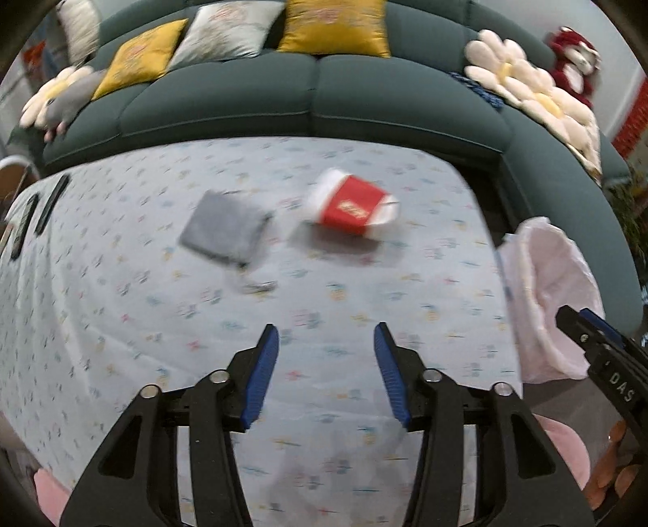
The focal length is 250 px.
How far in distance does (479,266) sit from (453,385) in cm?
24.6

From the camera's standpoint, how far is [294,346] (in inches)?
8.30

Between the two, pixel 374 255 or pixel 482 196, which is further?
pixel 482 196

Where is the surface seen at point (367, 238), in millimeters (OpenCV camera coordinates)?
(46, -28, 269)

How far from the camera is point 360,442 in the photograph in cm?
17.3

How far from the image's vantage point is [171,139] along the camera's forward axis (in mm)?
636

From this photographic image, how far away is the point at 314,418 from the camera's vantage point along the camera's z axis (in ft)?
0.59

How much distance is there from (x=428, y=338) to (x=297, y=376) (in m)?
0.13

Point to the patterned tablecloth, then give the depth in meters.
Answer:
(121, 323), 0.199 meters

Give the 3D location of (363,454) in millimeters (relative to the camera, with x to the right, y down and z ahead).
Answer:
(33, 164, 167)

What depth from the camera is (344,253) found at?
258 mm

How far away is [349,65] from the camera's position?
65.1 centimetres

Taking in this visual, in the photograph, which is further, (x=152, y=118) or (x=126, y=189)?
(x=152, y=118)

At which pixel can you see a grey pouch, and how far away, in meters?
(223, 230), 0.236 meters

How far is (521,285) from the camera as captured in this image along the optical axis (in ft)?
0.75

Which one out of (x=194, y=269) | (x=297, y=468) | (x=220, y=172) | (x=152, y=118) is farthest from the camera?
(x=152, y=118)

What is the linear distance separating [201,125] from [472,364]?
849 millimetres

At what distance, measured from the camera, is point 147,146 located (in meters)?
0.64

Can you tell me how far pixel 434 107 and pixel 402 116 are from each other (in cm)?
11.8
